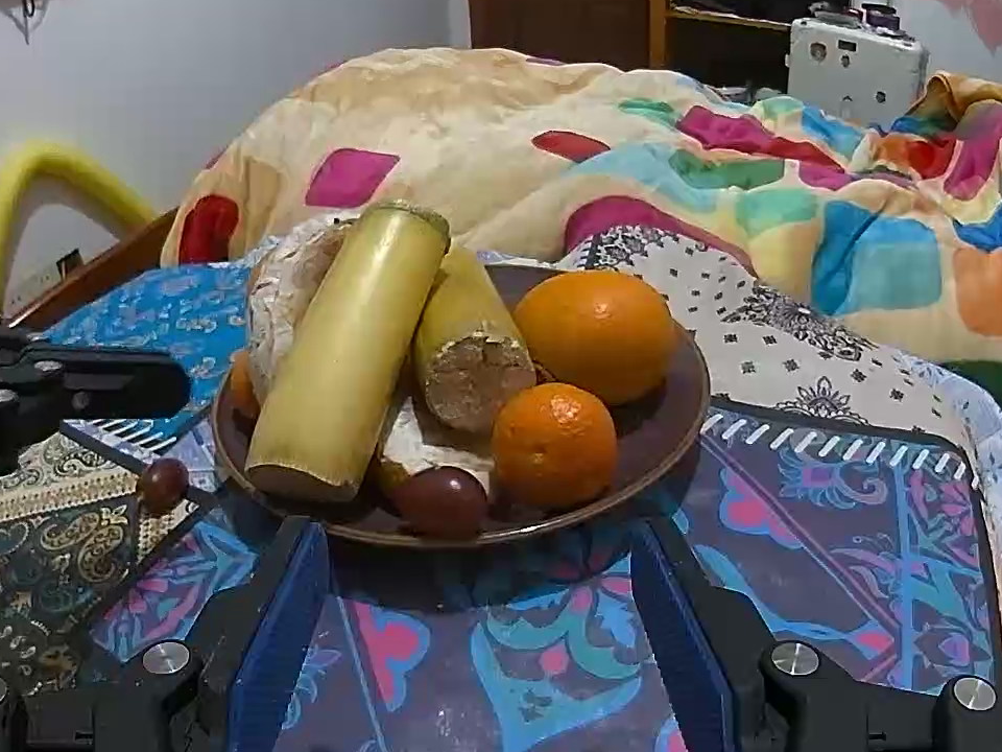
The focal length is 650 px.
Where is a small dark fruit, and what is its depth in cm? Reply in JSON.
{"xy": [444, 501], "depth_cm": 17.3}
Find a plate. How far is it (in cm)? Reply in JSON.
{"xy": [659, 425], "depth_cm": 22.4}
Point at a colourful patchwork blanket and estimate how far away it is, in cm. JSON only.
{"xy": [989, 260], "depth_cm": 40.9}
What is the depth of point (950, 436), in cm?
21.8
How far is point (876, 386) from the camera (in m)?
0.243
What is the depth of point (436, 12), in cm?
245.5
